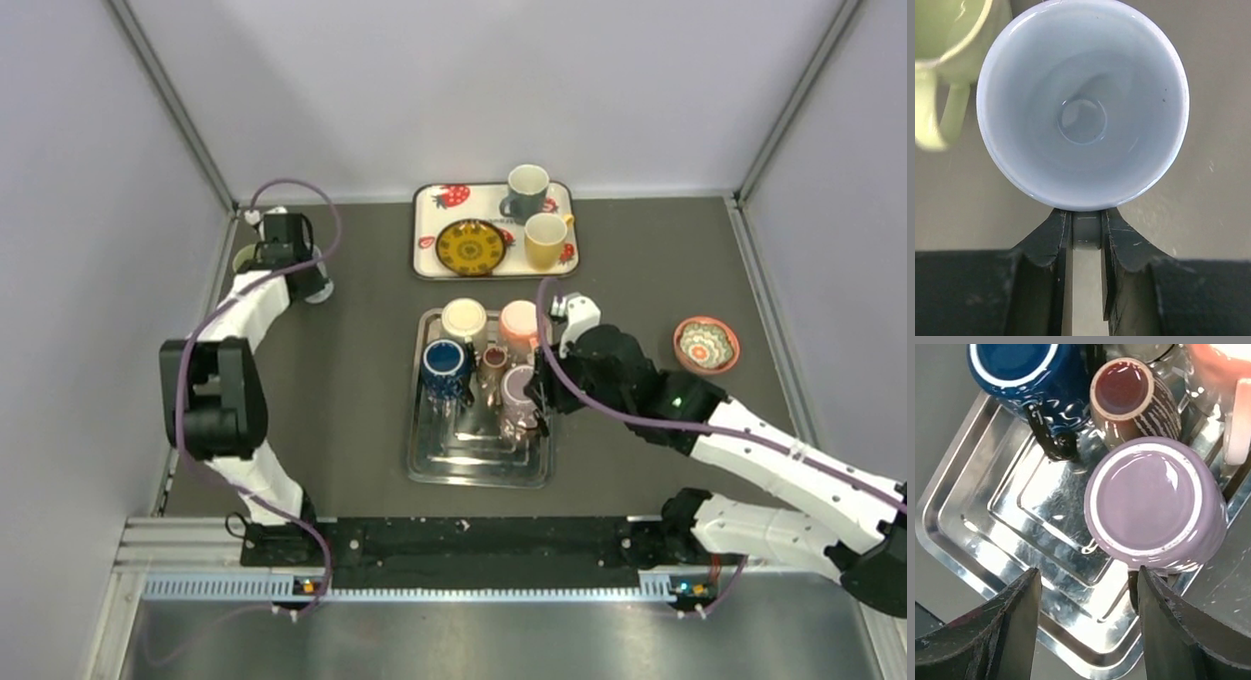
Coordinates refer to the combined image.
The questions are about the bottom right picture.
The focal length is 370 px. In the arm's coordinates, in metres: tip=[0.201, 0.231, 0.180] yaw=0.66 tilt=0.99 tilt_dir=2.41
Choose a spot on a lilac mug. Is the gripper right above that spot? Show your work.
Lilac mug: at (1153, 500)
Spot straight below the gripper: (1125, 571)
Gap right in the image: about 0.017 m
Gap up in the image: about 0.044 m
Image right, in the arm's axes = (cos(yaw), sin(yaw)) = (cos(0.66), sin(0.66)) = (0.790, 0.613)
Image up, in the arm's axes = (-sin(yaw), cos(yaw)) = (-0.613, 0.790)
Move = gap right * image right + gap up * image up = 0.017 * (0.790, 0.613) + 0.044 * (-0.613, 0.790) = (-0.014, 0.045) m
New position = tip + move = (0.201, 0.231) + (-0.014, 0.045) = (0.187, 0.276) m
Length of the move = sqrt((-0.014)^2 + 0.045^2) = 0.047 m
Lined up (within 0.02 m)? 0.047 >= 0.02, so no
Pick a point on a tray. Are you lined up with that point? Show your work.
Tray: at (983, 544)
Spot straight below the gripper: (1125, 571)
Gap right in the image: about -0.154 m
Gap up in the image: about 0.021 m
Image right, in the arm's axes = (cos(yaw), sin(yaw)) = (cos(0.66), sin(0.66)) = (0.790, 0.613)
Image up, in the arm's axes = (-sin(yaw), cos(yaw)) = (-0.613, 0.790)
Move = gap right * image right + gap up * image up = -0.154 * (0.790, 0.613) + 0.021 * (-0.613, 0.790) = (-0.135, -0.078) m
New position = tip + move = (0.201, 0.231) + (-0.135, -0.078) = (0.066, 0.153) m
Length of the move = sqrt((-0.135)^2 + (-0.078)^2) = 0.156 m
Lined up (within 0.02 m)? 0.156 >= 0.02, so no
